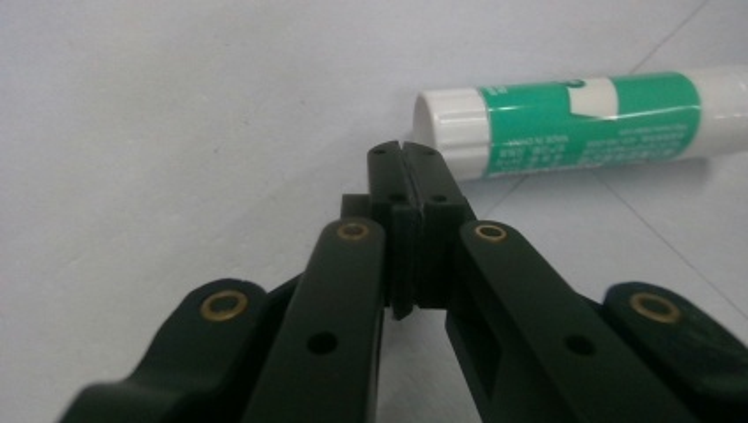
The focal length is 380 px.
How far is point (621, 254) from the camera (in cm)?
11.0
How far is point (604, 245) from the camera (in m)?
0.110
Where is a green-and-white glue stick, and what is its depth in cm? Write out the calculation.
Location: (584, 118)
Opposite edges: (578, 81), (585, 166)
Size in the image = sqrt((585 - 578)^2 + (166 - 81)^2) = 85 px
Actual size: about 2.2 cm
Distance = focal length * actual size / size in the image = 380 * 2.2 / 85 = 9.8 cm
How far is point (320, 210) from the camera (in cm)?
10.8
